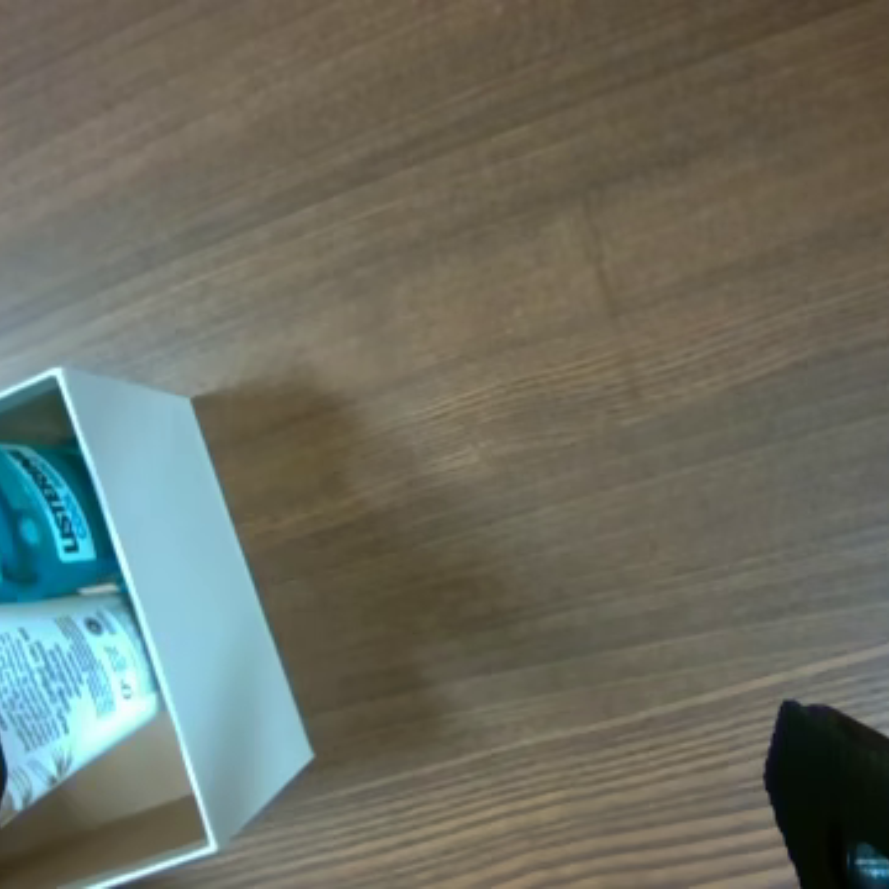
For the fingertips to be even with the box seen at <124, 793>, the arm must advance 21.2 centimeters.
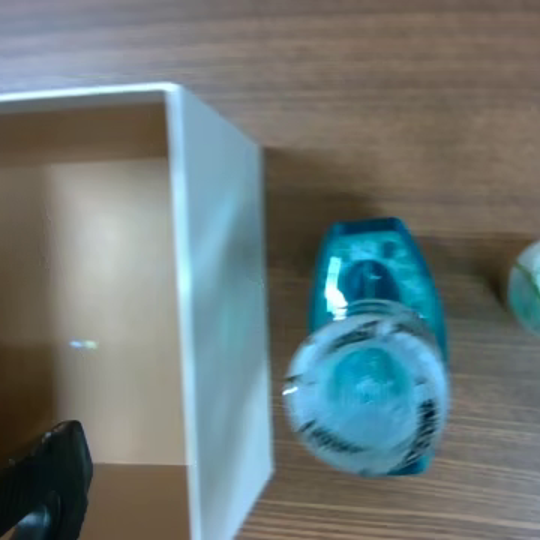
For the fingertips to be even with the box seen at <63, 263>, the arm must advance 19.0 centimeters.
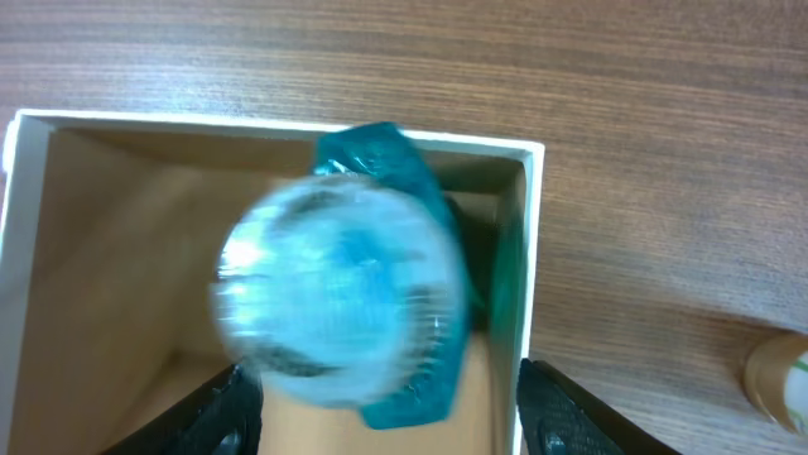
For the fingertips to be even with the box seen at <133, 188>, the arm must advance 11.4 centimeters.
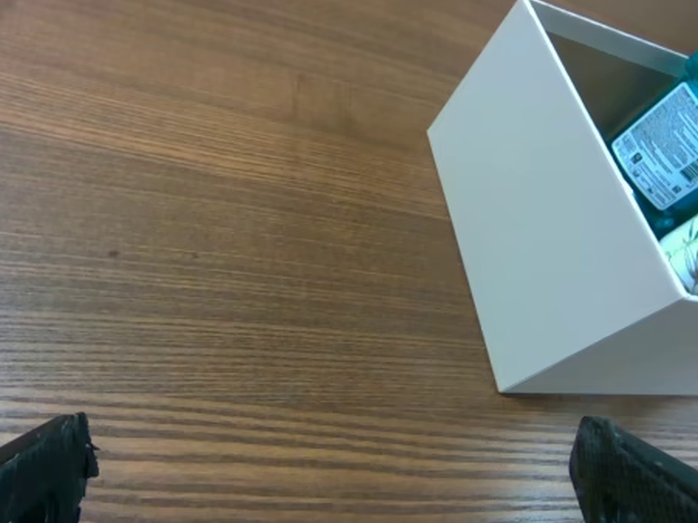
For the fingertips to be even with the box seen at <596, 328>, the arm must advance 9.5 centimeters.
